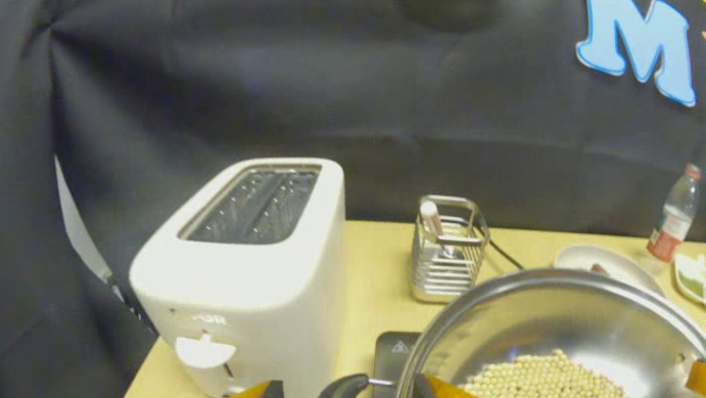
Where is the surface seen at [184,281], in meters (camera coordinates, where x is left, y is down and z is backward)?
(0.098, 0.052, -0.165)

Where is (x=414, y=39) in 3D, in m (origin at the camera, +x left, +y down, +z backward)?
(-0.086, -0.256, -0.403)

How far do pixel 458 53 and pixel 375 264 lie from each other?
36.5 cm

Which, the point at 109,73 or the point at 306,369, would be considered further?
the point at 109,73

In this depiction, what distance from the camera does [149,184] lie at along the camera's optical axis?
51.5 centimetres

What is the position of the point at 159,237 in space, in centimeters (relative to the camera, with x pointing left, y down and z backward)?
(13.5, 2.7, -19.8)

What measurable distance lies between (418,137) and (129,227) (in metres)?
0.593

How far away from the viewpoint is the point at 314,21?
1.290 feet

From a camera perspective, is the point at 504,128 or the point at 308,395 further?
the point at 504,128

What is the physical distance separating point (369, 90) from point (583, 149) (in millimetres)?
381

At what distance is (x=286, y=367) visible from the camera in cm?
19.3

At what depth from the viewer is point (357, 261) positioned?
45.4cm

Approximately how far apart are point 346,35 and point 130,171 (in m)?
0.454

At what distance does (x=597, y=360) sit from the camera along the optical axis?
0.185 metres

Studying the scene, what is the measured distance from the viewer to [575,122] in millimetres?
440

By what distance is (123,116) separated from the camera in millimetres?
451

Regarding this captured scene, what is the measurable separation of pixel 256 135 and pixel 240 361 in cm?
37.9

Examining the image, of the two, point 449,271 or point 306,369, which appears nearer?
point 306,369

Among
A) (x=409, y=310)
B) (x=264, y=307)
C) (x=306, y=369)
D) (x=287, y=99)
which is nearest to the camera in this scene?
(x=264, y=307)

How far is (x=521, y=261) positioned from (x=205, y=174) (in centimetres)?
52.4

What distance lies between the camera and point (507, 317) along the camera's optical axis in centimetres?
20.8

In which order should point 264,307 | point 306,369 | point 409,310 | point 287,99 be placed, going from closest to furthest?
point 264,307
point 306,369
point 409,310
point 287,99

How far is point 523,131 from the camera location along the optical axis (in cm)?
45.9
